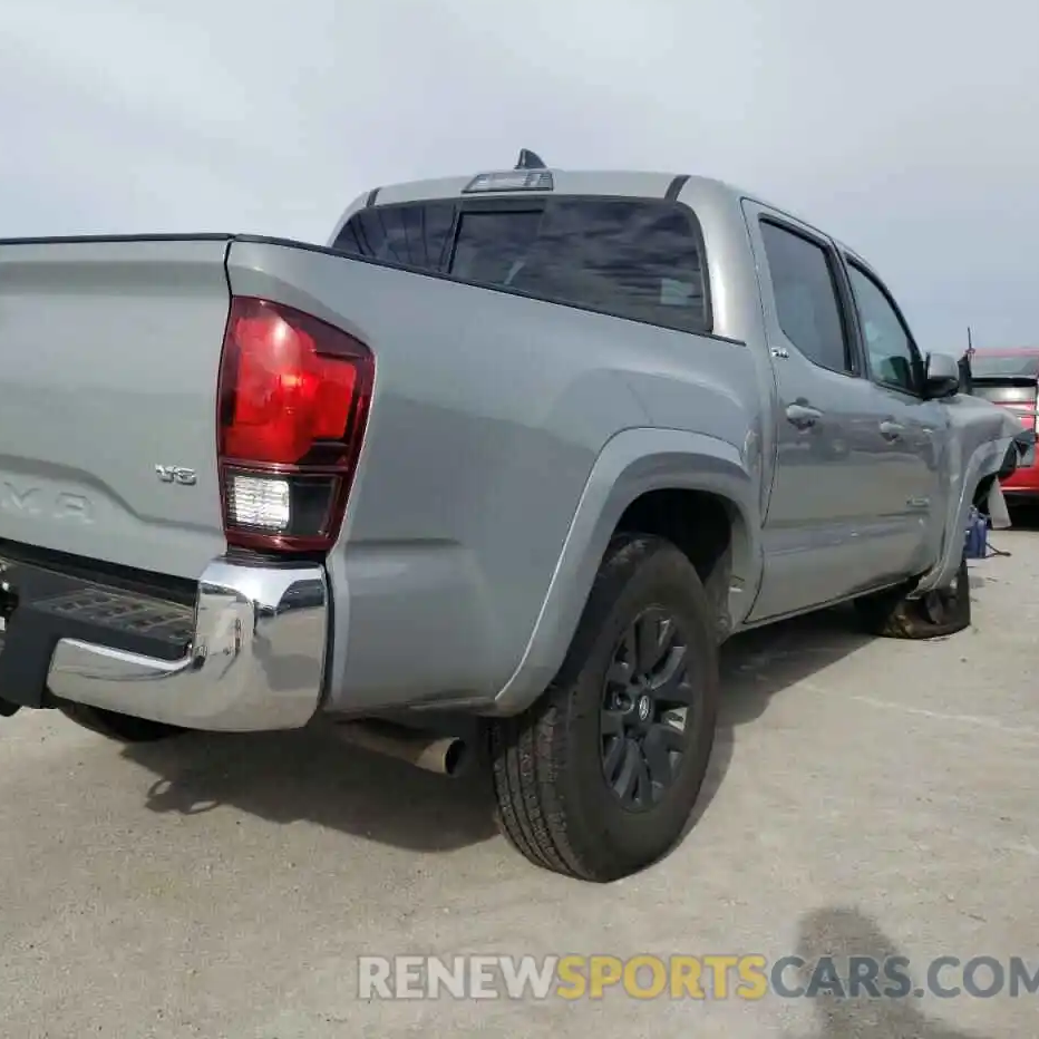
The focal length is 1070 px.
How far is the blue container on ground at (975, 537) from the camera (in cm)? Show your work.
Opposite edges: (978, 510), (973, 559)
Actual span ≈ 31.3 cm
Span in the image = √((978 - 973)² + (559 - 510)²) = 49 px
Distance from the camera = focal length × actual span / span in the image = 1070 × 31.3 / 49 = 683.5 cm
